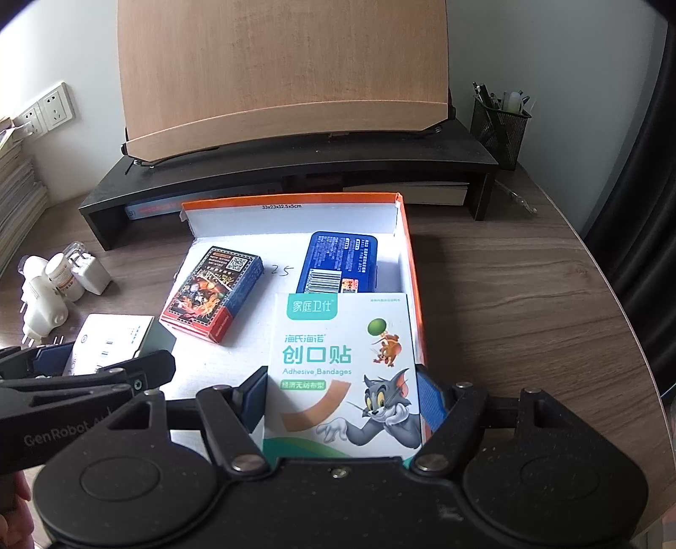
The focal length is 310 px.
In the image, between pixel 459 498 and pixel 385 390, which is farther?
pixel 385 390

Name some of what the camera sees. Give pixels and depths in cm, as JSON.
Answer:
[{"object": "adhesive bandage box", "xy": [344, 367], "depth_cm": 12.8}, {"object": "card pack", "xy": [211, 291], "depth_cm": 25.4}, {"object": "blue case", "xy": [338, 262], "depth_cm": 24.7}]

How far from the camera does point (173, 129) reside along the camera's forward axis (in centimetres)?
28.4

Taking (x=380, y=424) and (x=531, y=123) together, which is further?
(x=531, y=123)

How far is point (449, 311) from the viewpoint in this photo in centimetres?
25.7

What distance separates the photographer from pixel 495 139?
38.6 cm

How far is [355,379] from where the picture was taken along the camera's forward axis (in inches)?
4.89

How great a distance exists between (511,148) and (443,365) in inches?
14.33

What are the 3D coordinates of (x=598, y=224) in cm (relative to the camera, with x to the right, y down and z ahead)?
(60.1, -16.6, 53.3)

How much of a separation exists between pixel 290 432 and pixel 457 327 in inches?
7.07

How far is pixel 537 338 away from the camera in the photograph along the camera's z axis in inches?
9.21

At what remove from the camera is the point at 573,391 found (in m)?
0.199

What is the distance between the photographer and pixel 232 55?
0.826 feet

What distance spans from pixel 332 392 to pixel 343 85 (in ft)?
1.007

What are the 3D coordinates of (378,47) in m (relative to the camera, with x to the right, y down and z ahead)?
(0.041, -0.261, 0.254)

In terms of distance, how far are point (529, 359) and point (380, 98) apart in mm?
296

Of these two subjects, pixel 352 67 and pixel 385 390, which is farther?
pixel 352 67

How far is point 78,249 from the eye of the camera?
30.6cm
